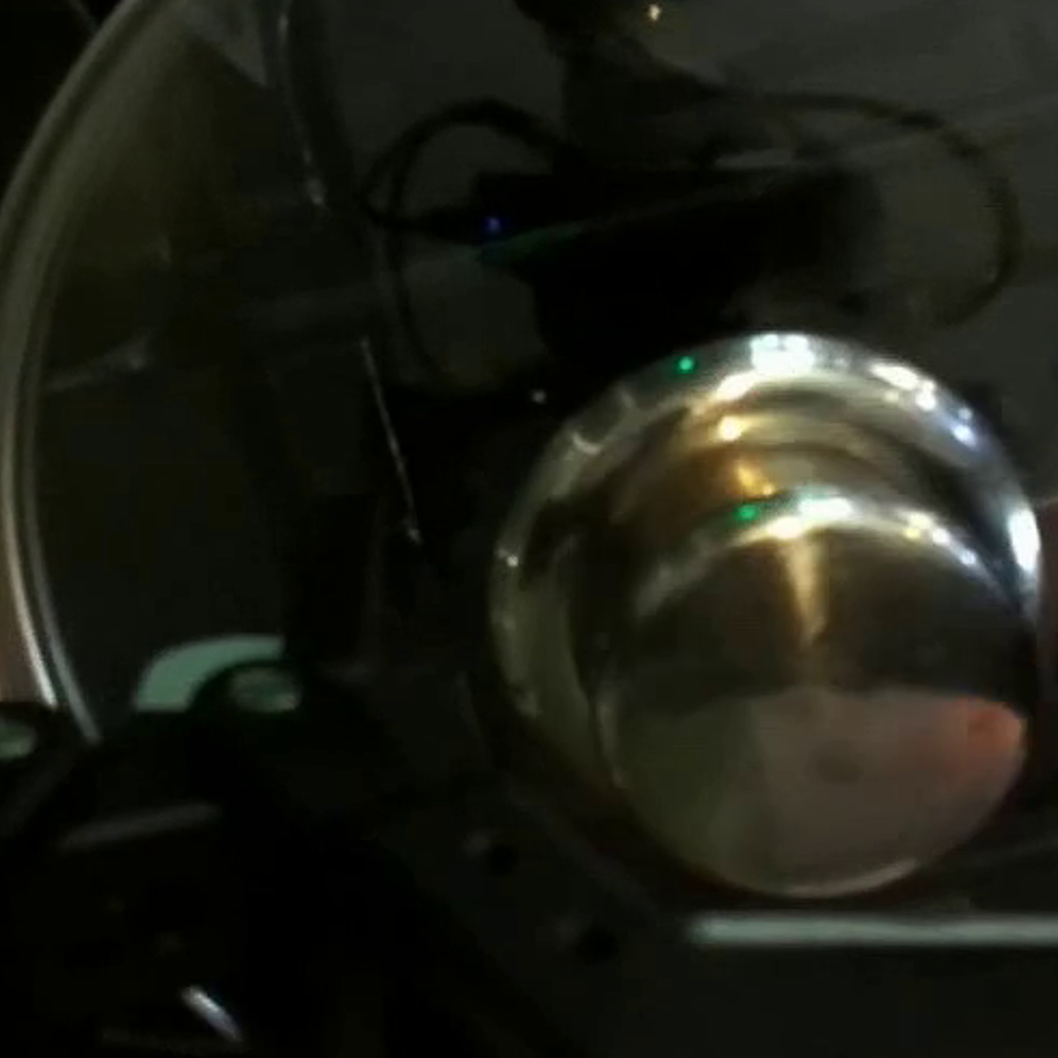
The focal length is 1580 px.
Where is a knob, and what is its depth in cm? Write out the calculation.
Pixel: (806, 689)
Opposite edges: (578, 414), (1004, 799)
Apparent span = sqrt((1004 - 578)^2 + (799 - 414)^2) = 574 px
Physical span: about 5.7 cm
Distance = focal length * physical span / apparent span = 1580 * 5.7 / 574 = 15.7 cm
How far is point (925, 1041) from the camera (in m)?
0.09
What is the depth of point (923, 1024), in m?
0.09
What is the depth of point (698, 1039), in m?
0.08
